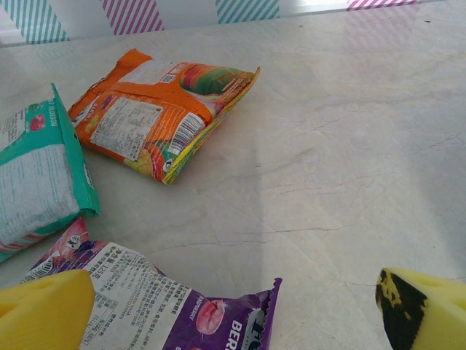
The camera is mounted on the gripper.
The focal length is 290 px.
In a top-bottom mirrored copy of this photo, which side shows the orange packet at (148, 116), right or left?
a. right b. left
b
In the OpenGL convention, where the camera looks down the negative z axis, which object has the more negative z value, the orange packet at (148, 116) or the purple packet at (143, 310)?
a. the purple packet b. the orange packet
b
